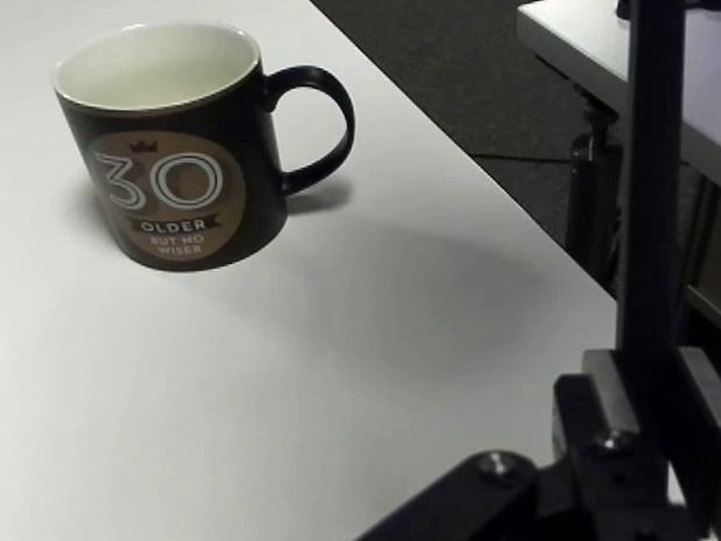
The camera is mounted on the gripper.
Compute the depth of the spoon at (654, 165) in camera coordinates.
Looks like 15.7 cm.
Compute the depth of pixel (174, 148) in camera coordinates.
Looks like 36.6 cm.
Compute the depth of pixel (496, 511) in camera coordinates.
Looks like 10.6 cm.
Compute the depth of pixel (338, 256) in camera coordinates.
Looks like 40.8 cm.
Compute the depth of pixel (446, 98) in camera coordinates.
Looks like 198.9 cm.
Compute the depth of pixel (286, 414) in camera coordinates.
Looks like 33.4 cm.
